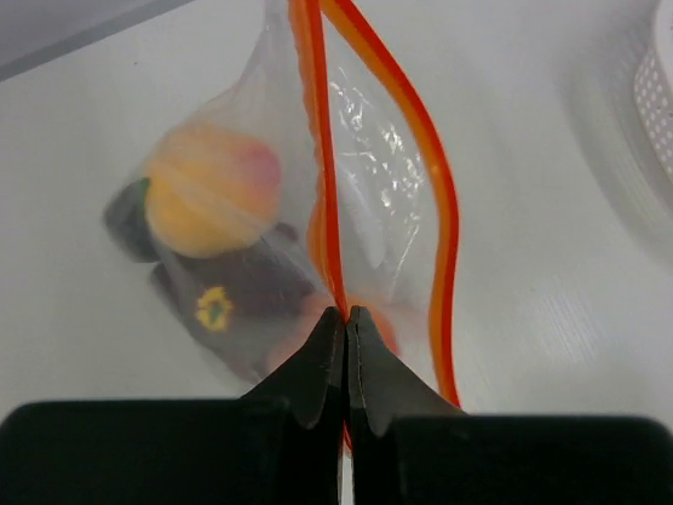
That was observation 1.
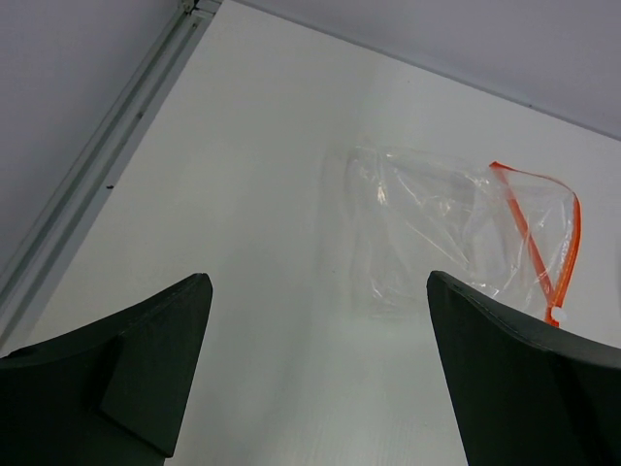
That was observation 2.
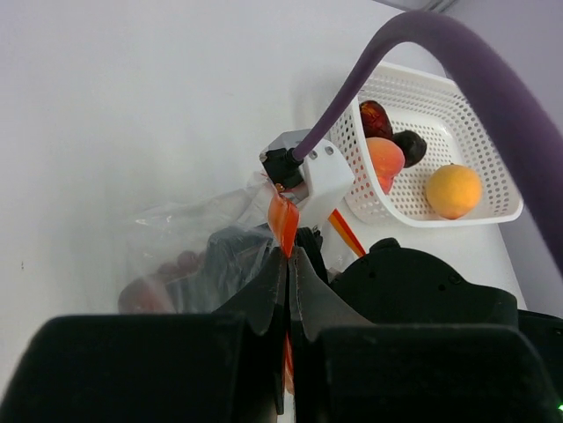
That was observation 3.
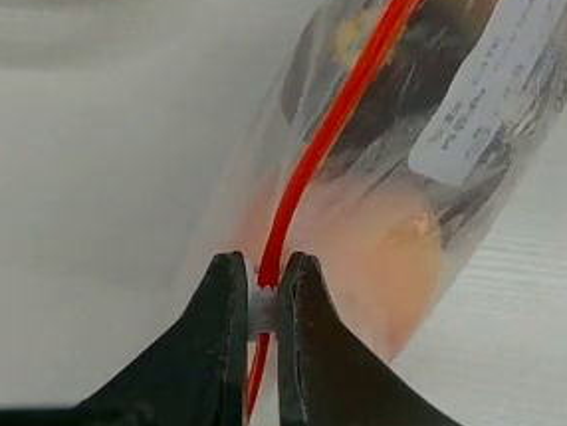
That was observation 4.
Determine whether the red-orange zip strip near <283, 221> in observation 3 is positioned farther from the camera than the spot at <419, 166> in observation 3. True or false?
false
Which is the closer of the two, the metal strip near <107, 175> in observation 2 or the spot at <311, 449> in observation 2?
the spot at <311, 449> in observation 2
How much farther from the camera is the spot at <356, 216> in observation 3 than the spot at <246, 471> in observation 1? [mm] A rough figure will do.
446 mm
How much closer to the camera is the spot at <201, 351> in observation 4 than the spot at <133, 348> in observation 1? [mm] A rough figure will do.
314 mm
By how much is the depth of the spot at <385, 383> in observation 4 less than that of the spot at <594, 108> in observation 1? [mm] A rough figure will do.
329 mm
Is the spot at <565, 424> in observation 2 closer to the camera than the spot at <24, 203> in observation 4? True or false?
true
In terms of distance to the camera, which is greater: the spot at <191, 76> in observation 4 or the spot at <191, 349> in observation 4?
the spot at <191, 76> in observation 4
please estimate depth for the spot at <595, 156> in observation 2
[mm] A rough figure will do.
631 mm
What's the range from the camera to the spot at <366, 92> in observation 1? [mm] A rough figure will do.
443 mm
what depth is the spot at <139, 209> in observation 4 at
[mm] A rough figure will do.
389 mm
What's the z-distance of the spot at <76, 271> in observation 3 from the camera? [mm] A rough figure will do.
304 mm
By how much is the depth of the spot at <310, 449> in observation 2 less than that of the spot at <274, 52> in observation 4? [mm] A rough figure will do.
69 mm
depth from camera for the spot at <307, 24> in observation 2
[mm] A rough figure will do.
640 mm
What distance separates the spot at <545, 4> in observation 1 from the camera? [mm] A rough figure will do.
444 mm
